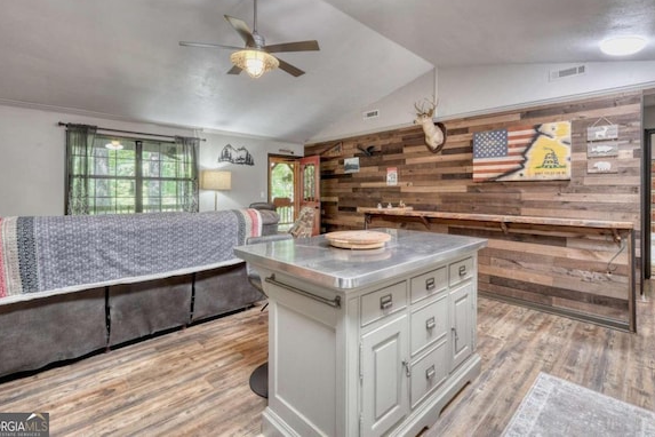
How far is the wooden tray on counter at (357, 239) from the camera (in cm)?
180.2
